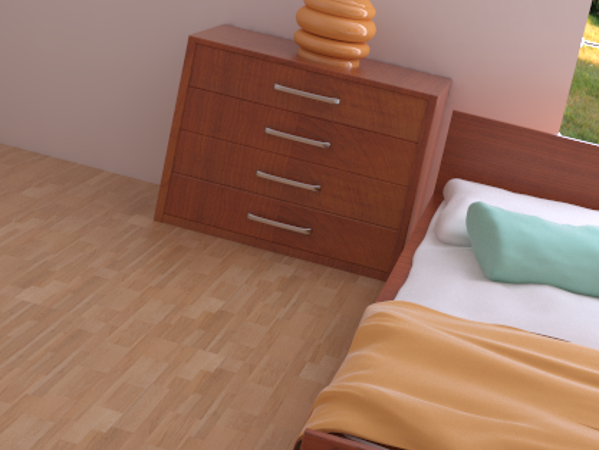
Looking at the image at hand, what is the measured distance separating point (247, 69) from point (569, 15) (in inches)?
42.7

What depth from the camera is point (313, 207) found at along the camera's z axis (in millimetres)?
4061

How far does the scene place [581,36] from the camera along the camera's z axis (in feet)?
13.6

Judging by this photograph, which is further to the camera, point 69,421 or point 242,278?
point 242,278

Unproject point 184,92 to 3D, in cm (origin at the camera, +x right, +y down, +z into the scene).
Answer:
(-37, -42, 406)

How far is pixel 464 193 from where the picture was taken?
3770 mm

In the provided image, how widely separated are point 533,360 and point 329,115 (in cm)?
148

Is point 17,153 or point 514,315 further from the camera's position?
point 17,153

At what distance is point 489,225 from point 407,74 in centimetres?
99

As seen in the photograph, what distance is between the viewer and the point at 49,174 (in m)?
4.44

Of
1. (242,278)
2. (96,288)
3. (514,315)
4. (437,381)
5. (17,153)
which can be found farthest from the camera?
(17,153)

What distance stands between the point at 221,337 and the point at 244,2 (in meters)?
1.45

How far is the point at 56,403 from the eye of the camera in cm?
284

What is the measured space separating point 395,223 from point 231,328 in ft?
2.62

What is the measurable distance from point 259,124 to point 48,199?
738 mm

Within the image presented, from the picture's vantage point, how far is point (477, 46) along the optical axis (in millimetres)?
4225

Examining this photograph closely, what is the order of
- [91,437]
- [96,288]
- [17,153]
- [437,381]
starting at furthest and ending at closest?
[17,153] → [96,288] → [91,437] → [437,381]

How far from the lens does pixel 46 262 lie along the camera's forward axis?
363 cm

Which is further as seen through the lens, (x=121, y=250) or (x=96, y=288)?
(x=121, y=250)

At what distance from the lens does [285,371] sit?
324 centimetres

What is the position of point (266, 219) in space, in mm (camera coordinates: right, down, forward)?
(-104, -20, 4085)

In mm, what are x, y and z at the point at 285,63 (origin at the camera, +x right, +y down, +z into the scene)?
(-45, -503, 3962)

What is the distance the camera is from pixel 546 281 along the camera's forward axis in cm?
324
